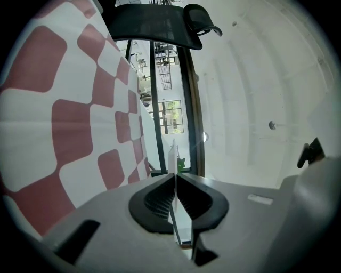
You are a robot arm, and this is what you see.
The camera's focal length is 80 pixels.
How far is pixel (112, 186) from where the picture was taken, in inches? 5.6 inches, roughly.
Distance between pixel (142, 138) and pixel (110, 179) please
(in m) The distance is about 0.236 meters.
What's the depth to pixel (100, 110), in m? That's 0.135 meters.
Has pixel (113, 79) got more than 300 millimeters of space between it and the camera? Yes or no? No
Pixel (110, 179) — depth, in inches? I'd say 5.6 inches.
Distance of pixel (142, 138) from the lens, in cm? I'd say 36.0 centimeters.
